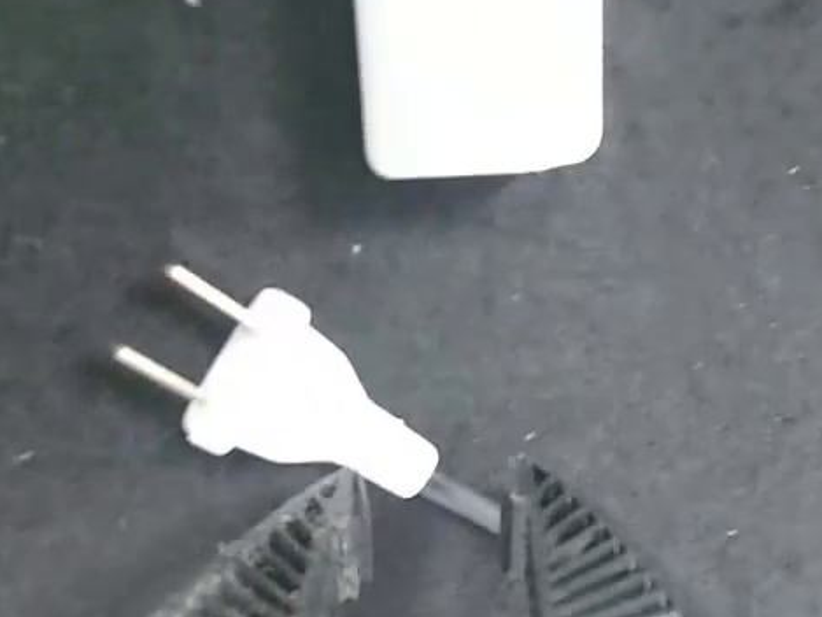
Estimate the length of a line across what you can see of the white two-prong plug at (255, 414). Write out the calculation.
Actual span ≈ 2.5 cm
Edge pixels: (213, 453), (333, 343)
Span in the image = √((333 - 213)² + (453 - 343)²) = 163 px
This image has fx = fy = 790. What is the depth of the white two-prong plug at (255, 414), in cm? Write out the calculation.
Distance from the camera = focal length × actual span / span in the image = 790 × 2.5 / 163 = 12.1 cm
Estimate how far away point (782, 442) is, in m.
0.17
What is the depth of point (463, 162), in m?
0.11
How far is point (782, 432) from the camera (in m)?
0.17
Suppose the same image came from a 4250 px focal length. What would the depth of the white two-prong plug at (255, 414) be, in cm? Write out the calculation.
Distance from the camera = focal length × actual span / span in the image = 4250 × 2.5 / 163 = 65.2 cm
